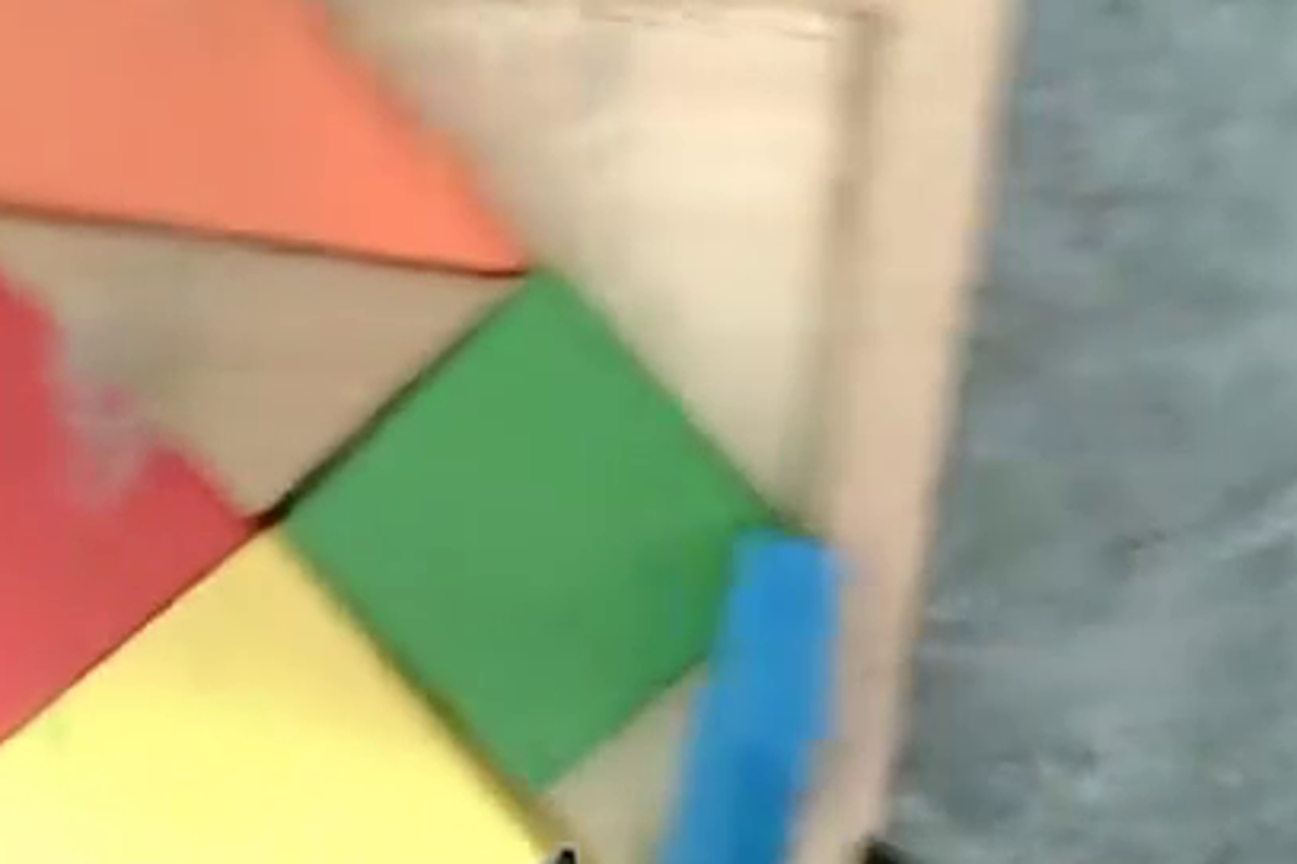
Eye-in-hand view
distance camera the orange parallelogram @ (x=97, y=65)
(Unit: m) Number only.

0.127

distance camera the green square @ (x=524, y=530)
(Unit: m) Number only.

0.138

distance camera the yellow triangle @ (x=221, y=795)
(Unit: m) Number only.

0.152

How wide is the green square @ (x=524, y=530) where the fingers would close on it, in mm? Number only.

38

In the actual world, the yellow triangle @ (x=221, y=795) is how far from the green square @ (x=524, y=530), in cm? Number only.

4.5

